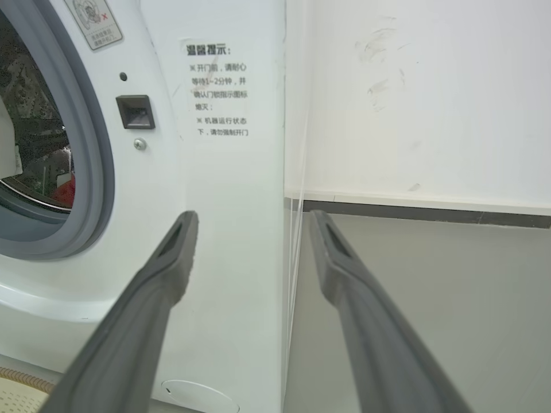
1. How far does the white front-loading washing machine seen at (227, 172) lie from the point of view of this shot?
6.8 inches or so.
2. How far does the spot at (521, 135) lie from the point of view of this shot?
27.4 inches or so.
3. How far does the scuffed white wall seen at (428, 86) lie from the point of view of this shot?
26.5 inches or so.
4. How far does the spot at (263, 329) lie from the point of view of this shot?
10.4 inches or so.
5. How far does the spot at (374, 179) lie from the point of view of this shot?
32.4 inches or so.
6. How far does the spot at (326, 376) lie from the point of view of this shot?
19.7 inches or so.
